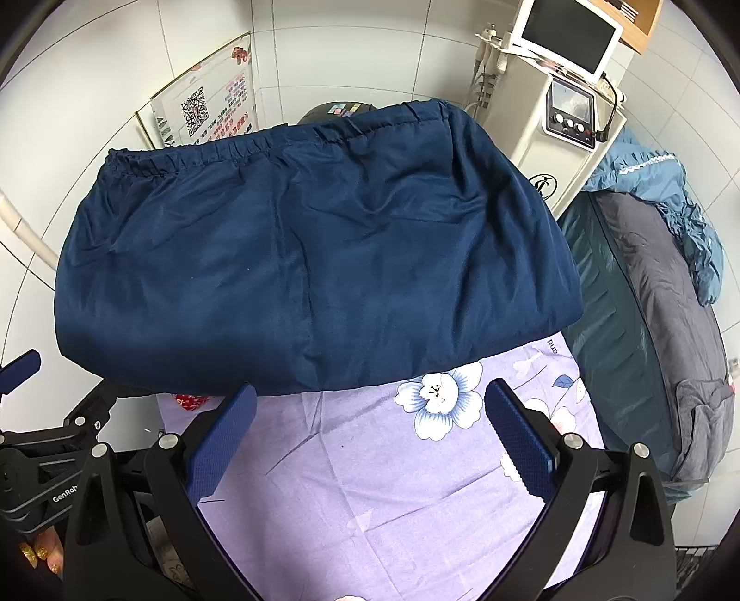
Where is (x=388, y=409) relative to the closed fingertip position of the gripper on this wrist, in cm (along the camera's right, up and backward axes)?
(2.5, -12.0, -24.5)

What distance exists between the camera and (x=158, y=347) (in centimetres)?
16.5

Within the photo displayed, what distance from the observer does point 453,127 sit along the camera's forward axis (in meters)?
0.244

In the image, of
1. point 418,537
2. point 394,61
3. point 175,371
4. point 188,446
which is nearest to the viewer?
point 188,446

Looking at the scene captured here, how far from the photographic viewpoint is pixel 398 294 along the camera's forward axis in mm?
206

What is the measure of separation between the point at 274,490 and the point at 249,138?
16.86 inches

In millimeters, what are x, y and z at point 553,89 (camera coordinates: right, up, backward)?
(474, 535, -461)

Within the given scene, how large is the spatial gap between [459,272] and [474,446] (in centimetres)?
28.6

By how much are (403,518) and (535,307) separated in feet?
1.074

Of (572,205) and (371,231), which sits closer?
(371,231)

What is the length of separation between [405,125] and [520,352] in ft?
1.279

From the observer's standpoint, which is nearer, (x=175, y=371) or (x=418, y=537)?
(x=175, y=371)

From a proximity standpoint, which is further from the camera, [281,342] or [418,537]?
[418,537]

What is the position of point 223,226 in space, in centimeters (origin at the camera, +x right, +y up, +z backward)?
(-11.5, 5.6, -19.9)

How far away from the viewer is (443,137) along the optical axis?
237 mm

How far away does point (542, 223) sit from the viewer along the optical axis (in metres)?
0.218

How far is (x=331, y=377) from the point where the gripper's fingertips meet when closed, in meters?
0.078

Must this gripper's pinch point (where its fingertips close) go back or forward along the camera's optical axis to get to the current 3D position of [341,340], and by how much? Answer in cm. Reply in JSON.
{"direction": "forward", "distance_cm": 6.8}

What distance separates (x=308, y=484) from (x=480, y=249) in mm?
355

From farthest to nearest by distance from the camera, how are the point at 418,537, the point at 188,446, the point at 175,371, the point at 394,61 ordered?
the point at 394,61 → the point at 418,537 → the point at 175,371 → the point at 188,446

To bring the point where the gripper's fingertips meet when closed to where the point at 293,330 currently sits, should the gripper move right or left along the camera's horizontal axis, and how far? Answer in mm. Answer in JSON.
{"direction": "left", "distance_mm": 53}

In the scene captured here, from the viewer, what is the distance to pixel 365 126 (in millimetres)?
233

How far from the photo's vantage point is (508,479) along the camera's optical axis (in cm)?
33.4

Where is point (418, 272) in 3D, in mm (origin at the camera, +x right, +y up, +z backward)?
(38, 19, -214)

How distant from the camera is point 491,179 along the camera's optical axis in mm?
246

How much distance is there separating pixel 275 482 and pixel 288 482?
0.062 feet

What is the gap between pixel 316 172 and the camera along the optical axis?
0.243 m
